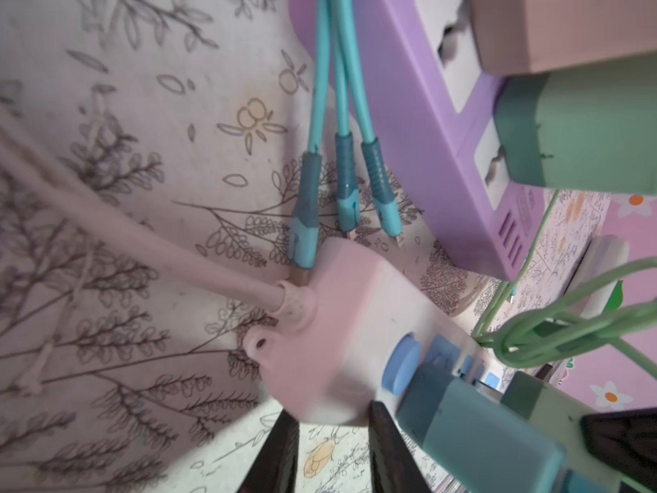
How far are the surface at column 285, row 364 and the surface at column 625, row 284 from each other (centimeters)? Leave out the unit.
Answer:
75.0
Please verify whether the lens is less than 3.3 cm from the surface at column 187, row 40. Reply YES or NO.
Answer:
NO
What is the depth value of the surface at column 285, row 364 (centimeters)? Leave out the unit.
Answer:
7.9
